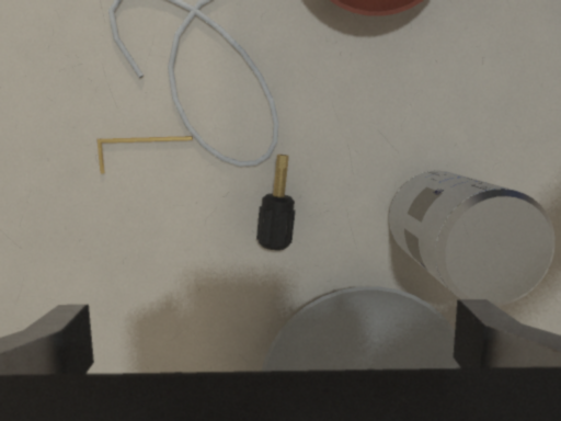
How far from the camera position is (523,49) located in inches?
14.79

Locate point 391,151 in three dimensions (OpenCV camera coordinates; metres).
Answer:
(0.089, -0.047, 0.385)

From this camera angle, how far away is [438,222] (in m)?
0.29

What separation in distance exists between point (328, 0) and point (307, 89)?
66 mm

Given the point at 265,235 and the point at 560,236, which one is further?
the point at 560,236

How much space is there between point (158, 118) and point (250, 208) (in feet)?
0.33

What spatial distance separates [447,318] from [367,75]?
21.6 centimetres

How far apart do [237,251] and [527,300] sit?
0.830ft

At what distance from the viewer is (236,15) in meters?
0.36

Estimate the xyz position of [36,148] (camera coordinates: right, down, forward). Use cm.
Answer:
(-18.6, -4.7, 36.9)

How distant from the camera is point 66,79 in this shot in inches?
14.20

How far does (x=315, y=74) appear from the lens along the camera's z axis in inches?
14.58

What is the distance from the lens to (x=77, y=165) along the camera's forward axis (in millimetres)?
373

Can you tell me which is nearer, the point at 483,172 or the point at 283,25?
the point at 283,25

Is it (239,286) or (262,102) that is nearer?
(262,102)

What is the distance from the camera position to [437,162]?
38.9 centimetres

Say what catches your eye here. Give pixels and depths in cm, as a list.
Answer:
- bowl [364,333]: 40.8 cm
- screwdriver [276,212]: 36.2 cm
- hex key [134,140]: 36.9 cm
- can [473,235]: 28.6 cm

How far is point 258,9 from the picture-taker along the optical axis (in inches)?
14.14
